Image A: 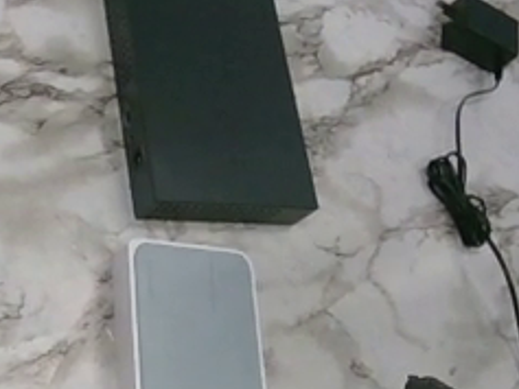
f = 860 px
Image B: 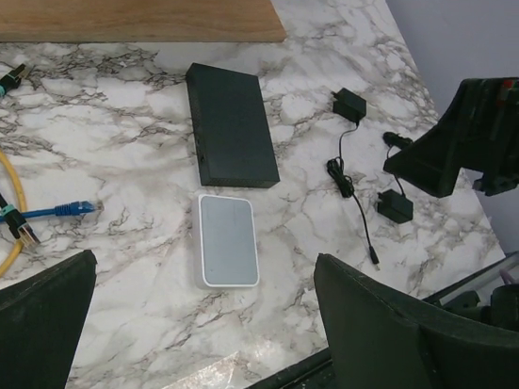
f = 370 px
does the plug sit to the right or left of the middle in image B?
right
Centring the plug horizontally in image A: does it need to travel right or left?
left
